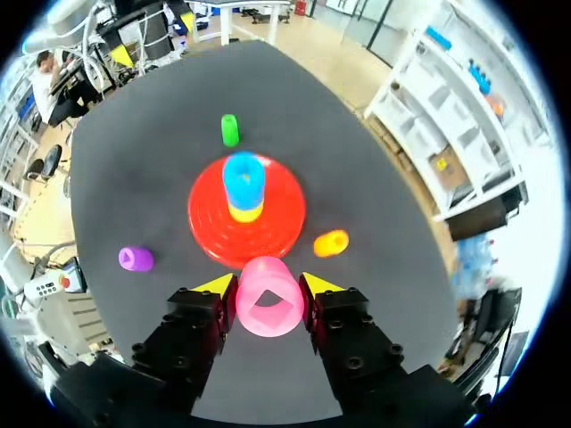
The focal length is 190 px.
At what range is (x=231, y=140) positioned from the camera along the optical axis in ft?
0.972

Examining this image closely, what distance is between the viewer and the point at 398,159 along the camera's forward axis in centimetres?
127.0

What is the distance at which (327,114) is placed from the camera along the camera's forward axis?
36.6cm

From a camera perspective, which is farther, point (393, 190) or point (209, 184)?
point (393, 190)

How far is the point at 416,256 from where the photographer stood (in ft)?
0.989

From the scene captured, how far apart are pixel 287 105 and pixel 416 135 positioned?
1245mm

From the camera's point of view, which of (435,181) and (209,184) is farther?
(435,181)

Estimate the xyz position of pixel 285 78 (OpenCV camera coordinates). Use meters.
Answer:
(0.026, -0.325, 0.389)

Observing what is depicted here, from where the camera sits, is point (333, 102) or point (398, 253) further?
point (333, 102)

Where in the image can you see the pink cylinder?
(267, 307)

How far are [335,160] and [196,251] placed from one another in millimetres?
285

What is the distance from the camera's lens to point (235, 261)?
24.0 centimetres

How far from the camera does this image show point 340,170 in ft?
1.075

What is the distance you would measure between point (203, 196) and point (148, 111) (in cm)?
28.1

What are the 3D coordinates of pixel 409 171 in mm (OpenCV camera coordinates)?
(1097, -297, 1222)

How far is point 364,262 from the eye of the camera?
28.5 cm

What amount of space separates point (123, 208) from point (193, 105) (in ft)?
0.822

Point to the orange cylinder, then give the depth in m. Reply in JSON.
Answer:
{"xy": [330, 242], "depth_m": 0.237}

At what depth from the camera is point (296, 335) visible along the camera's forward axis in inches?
9.42
